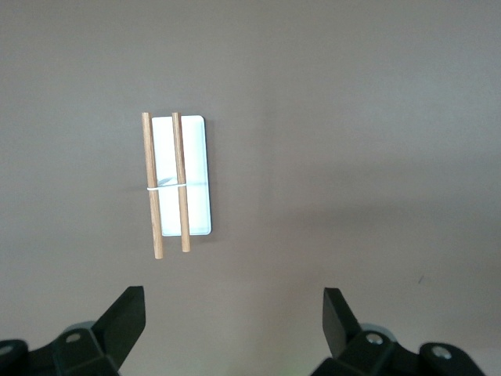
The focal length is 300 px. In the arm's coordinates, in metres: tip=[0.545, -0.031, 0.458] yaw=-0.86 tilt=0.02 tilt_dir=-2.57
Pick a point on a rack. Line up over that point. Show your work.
Rack: pixel (178, 180)
Going straight down, the gripper lands at: (248, 196)
Gap right in the image ≈ -0.118 m
Gap up in the image ≈ 0.042 m
Image right, in the arm's axes = (cos(yaw), sin(yaw)) = (cos(-0.86), sin(-0.86)) = (0.652, -0.758)
Image up, in the arm's axes = (-sin(yaw), cos(yaw)) = (0.758, 0.652)
Move = gap right × image right + gap up × image up = -0.118 × (0.652, -0.758) + 0.042 × (0.758, 0.652) = (-0.045, 0.117) m
Target = tip + move = (0.545, -0.031) + (-0.045, 0.117) = (0.500, 0.086) m
Length of the move = √((-0.045)² + 0.117²) = 0.125 m
Already lined up (within 0.02 m)? 0.125 ≥ 0.02, so no
